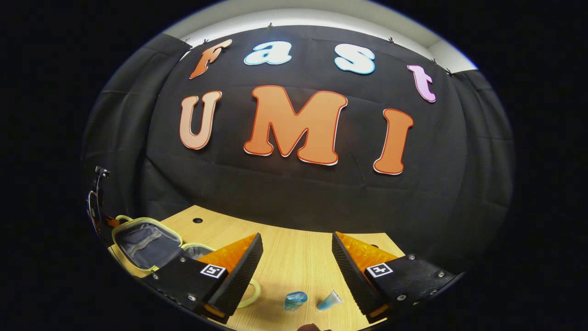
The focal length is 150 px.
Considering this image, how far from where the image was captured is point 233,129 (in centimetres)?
54.6

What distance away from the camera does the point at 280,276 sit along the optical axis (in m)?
0.378

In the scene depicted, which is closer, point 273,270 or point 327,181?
point 273,270

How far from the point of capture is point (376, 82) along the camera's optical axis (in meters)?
0.416

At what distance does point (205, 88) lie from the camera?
0.506 m

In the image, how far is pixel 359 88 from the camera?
0.437 m

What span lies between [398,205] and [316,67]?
2.455ft

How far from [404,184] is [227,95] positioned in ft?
2.872

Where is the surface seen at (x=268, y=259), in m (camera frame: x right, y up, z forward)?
(-0.086, -0.312, 0.449)

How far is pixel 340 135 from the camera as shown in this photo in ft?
1.640

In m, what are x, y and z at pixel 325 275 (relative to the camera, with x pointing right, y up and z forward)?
(0.110, -0.361, 0.400)

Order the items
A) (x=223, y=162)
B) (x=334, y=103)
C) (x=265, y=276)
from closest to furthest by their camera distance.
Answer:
1. (x=265, y=276)
2. (x=334, y=103)
3. (x=223, y=162)

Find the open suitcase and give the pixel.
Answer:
(147, 241)

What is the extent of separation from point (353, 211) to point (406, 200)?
275 millimetres

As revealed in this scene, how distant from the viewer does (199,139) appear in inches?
21.63

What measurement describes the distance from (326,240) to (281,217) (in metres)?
0.235

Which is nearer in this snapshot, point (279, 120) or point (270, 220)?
point (279, 120)

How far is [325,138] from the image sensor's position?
1.659 feet
